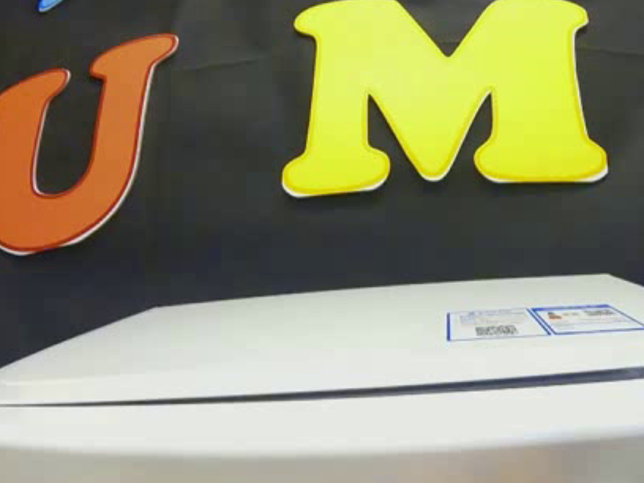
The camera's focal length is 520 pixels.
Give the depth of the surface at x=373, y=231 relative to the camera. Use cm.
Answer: 51.4 centimetres
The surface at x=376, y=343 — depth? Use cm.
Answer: 18.7 centimetres
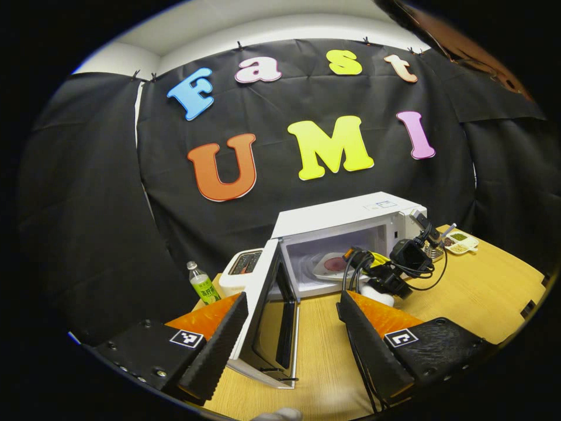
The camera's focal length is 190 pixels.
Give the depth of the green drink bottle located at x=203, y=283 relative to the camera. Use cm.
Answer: 45.0 centimetres
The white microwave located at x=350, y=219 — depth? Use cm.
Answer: 41.1 centimetres
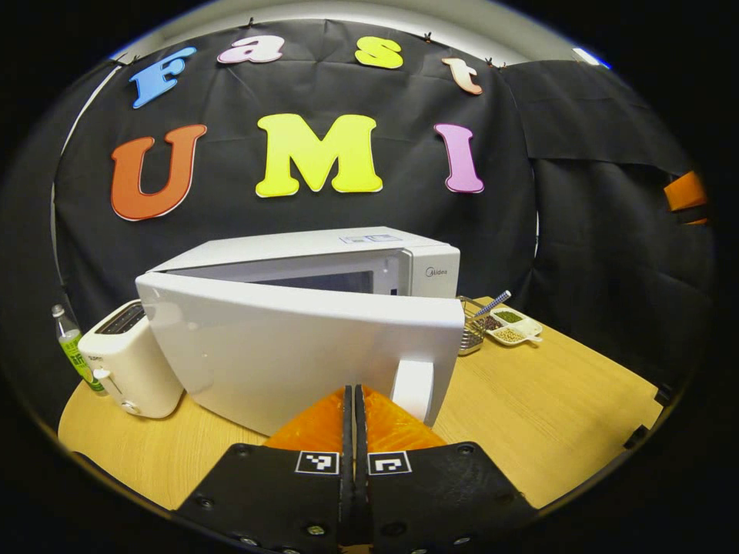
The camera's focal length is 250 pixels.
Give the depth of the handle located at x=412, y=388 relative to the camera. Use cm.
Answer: 12.1 centimetres
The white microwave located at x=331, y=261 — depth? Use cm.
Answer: 26.7 centimetres
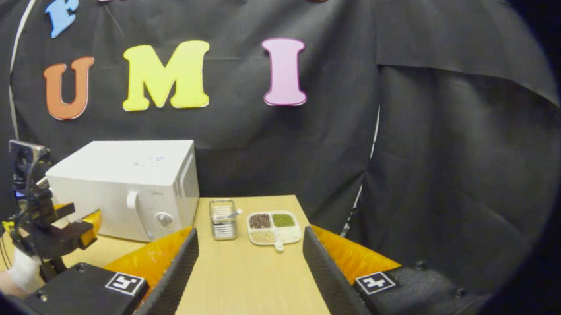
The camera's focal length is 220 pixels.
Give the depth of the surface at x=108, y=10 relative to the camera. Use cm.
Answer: 43.9 centimetres
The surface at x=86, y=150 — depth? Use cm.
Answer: 51.6 centimetres
